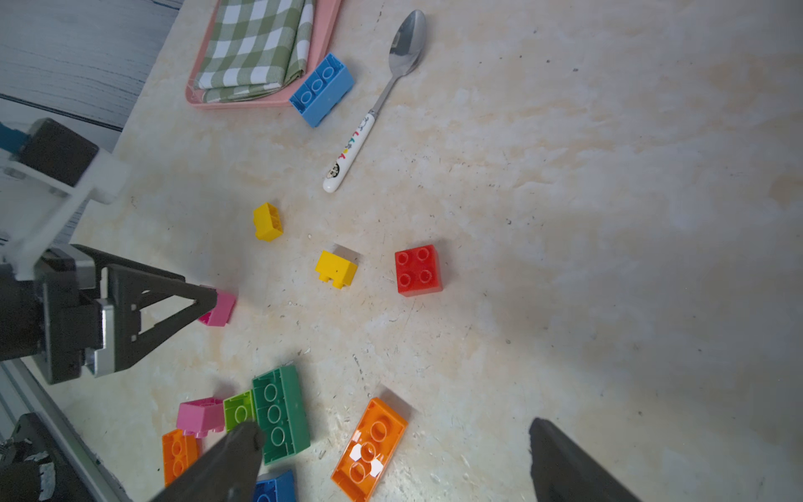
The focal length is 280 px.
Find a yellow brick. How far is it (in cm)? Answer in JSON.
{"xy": [336, 269], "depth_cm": 24.6}
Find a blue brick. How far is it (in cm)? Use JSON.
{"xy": [327, 84], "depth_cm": 28.0}
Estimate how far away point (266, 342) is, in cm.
27.1
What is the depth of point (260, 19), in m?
0.35
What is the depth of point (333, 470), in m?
0.23
